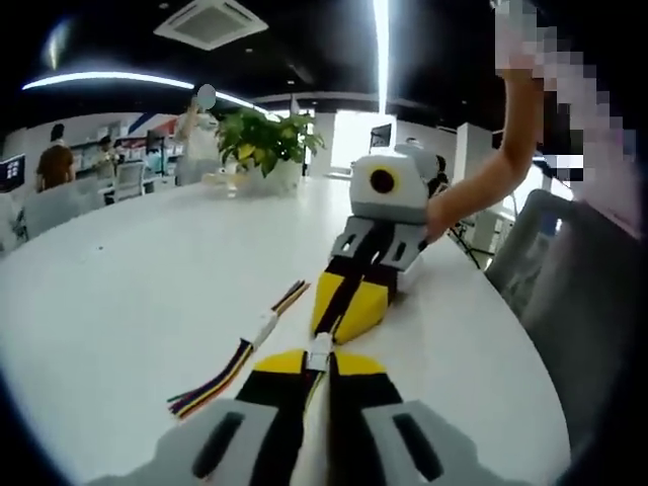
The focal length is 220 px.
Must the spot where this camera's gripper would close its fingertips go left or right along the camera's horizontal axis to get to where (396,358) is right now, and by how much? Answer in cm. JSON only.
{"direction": "right", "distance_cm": 5.4}

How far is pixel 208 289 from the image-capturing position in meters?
0.18

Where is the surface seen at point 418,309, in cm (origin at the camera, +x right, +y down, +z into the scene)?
(9.3, 5.5, 18.5)

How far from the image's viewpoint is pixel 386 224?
8.37 inches

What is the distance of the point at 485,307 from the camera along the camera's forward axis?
7.29 inches

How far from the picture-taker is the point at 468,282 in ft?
0.78

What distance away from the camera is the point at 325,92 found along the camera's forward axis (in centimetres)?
405.6

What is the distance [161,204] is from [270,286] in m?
0.64

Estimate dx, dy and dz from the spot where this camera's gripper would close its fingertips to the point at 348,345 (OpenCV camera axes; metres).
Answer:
(0.021, 0.016, 0.016)

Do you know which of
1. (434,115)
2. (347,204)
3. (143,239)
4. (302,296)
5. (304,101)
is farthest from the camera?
(304,101)

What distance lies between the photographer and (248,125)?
56.6 cm

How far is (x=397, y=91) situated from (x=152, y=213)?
4776 millimetres

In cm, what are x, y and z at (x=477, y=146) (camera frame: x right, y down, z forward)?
(329.2, -223.8, 320.9)

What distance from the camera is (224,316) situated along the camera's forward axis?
6.04 inches

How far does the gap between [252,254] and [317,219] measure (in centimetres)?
22.4

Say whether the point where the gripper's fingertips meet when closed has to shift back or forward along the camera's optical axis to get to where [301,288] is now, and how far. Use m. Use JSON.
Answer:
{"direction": "forward", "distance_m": 0.077}

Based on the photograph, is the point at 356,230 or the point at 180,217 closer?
the point at 356,230

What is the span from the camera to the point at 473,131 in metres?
3.14

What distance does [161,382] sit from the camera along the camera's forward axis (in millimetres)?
83

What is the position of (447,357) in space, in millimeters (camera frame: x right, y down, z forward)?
(94, 80, 126)

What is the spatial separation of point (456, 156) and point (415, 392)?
558.2cm

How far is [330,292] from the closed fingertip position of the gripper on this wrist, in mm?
40

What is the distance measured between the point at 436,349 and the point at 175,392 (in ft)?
0.60

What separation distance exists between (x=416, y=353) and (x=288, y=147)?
0.67 meters

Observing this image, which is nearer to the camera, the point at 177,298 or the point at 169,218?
the point at 177,298

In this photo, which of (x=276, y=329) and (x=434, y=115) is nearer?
(x=276, y=329)

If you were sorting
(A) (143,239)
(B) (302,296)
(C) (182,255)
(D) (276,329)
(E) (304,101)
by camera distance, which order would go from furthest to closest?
(E) (304,101)
(A) (143,239)
(C) (182,255)
(B) (302,296)
(D) (276,329)
